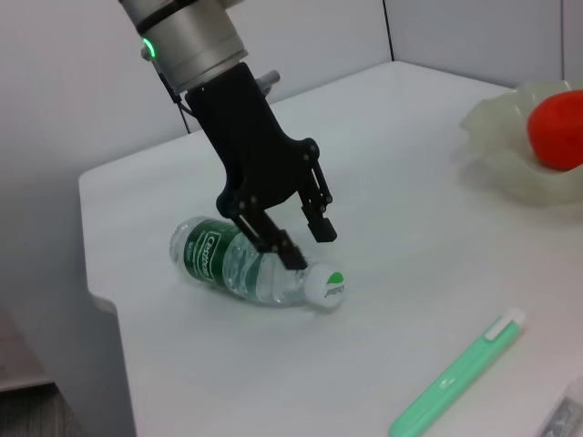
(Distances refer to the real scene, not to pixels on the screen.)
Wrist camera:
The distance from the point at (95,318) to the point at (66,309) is fifty-four millimetres.
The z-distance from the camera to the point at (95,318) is one thousand twenty-nine millimetres.
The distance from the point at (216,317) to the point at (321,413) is one hundred fifty-two millimetres.
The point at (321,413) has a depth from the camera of three hundred sixty millimetres.
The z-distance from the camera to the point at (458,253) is four hundred seventy-three millimetres.
